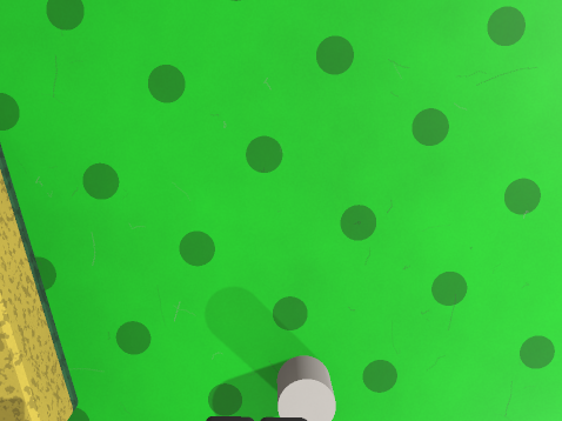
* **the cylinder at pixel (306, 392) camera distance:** 0.228 meters
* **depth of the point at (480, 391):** 0.255 meters
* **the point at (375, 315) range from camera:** 0.250 meters
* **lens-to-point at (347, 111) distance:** 0.239 meters
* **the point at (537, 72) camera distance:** 0.239 meters
